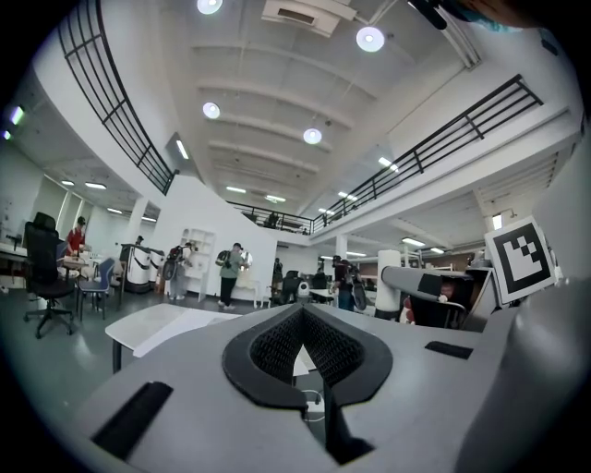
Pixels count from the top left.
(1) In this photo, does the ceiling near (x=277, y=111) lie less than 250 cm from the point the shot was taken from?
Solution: nope
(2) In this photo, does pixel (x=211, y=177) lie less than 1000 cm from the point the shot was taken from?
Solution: yep
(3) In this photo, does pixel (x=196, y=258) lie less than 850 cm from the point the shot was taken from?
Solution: yep
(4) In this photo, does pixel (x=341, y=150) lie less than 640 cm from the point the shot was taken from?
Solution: yep
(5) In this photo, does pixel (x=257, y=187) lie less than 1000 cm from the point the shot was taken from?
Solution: yep
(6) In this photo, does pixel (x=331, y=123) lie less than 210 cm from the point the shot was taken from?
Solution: nope
